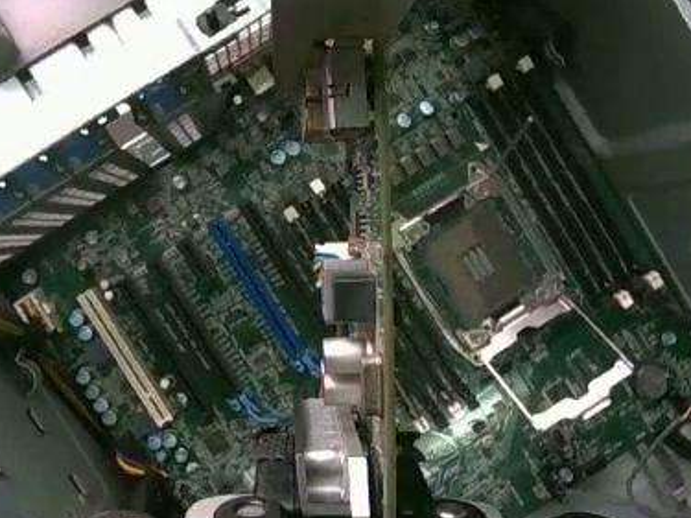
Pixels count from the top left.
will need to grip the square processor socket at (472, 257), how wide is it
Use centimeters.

4.9

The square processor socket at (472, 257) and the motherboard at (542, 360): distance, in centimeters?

7.4

